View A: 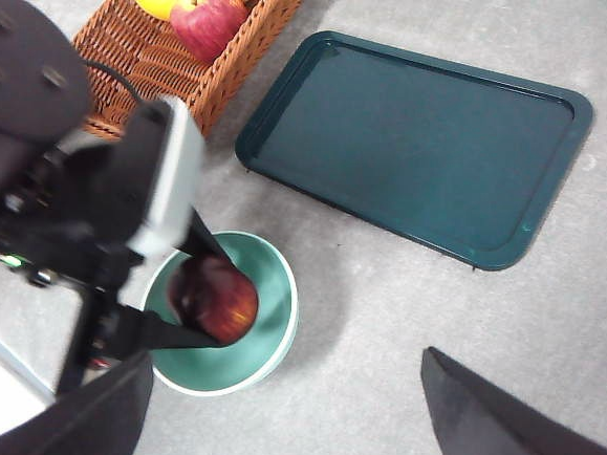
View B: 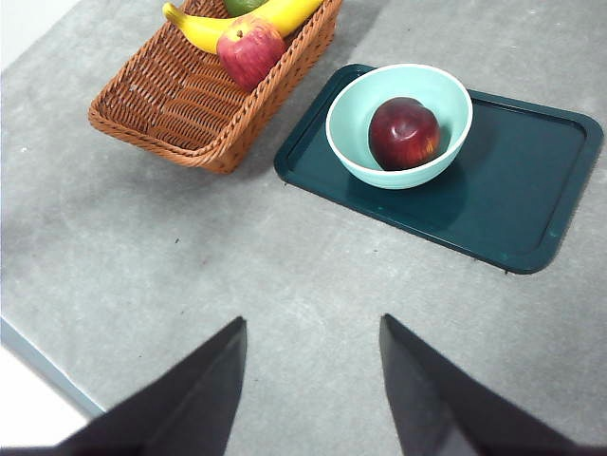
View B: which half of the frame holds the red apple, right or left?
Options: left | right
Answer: right
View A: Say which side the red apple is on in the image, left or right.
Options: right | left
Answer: left
